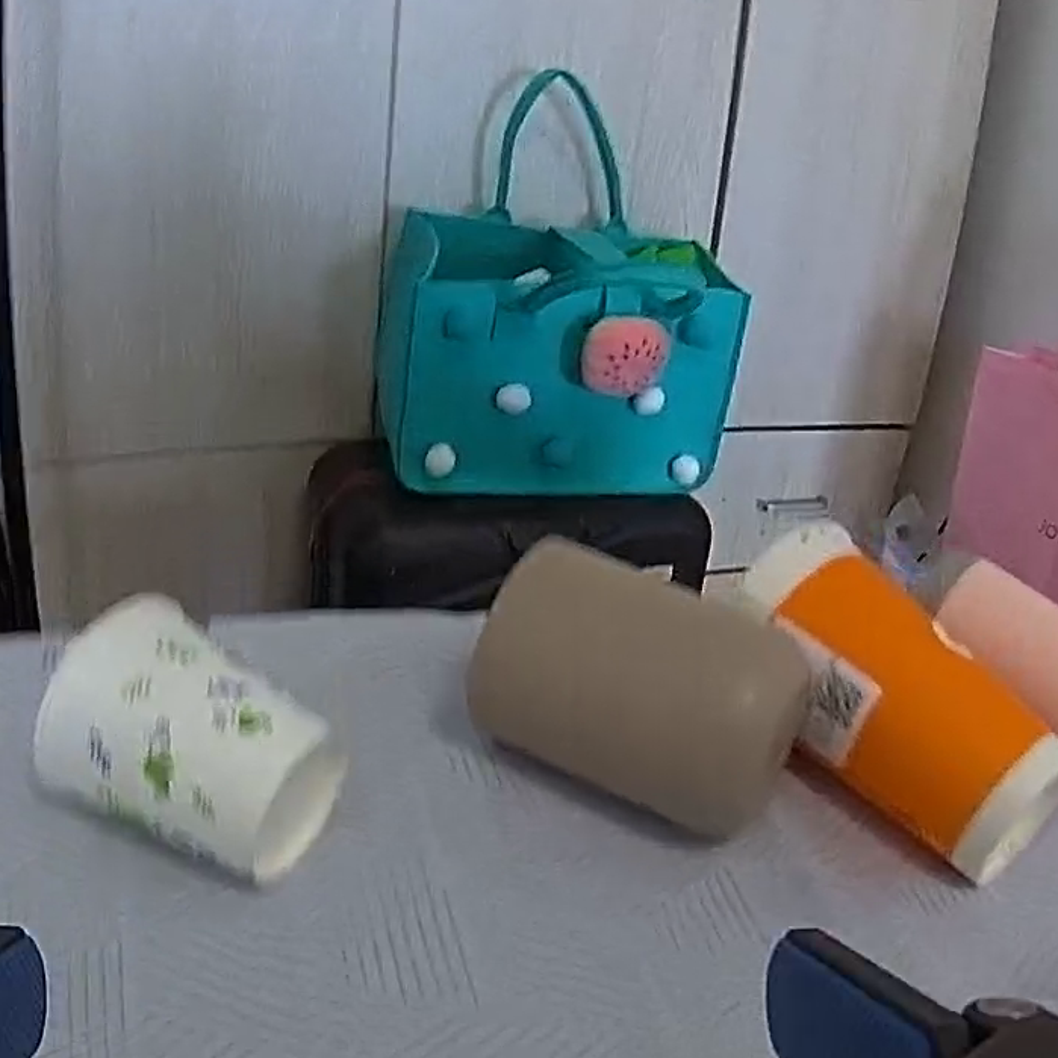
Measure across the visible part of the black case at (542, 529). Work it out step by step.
Actual size ≈ 35.6 cm
Edges: (311, 524), (710, 533)
Size in pixels = √((710 - 311)² + (533 - 524)²) = 399 px
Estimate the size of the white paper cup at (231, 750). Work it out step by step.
Actual size ≈ 9.5 cm
Edges: (56, 670), (334, 797)
Size in pixels = √((334 - 56)² + (797 - 670)²) = 306 px
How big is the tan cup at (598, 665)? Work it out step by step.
Actual size ≈ 11.0 cm
Edges: (489, 615), (789, 753)
Size in pixels = √((789 - 489)² + (753 - 615)²) = 330 px
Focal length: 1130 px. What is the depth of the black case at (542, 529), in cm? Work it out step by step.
Distance = focal length · actual size / size in pixels = 1130 · 35.6 / 399 = 100.8 cm
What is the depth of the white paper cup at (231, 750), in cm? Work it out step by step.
Distance = focal length · actual size / size in pixels = 1130 · 9.5 / 306 = 35.1 cm
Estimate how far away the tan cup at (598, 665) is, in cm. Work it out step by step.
Distance = focal length · actual size / size in pixels = 1130 · 11.0 / 330 = 37.7 cm
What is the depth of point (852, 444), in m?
1.25
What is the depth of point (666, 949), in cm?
33.6
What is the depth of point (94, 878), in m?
0.34
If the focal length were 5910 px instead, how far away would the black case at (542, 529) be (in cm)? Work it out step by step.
Distance = focal length · actual size / size in pixels = 5910 · 35.6 / 399 = 527.3 cm
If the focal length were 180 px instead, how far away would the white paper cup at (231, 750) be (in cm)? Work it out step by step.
Distance = focal length · actual size / size in pixels = 180 · 9.5 / 306 = 5.6 cm
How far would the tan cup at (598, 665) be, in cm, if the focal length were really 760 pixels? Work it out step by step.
Distance = focal length · actual size / size in pixels = 760 · 11.0 / 330 = 25.3 cm
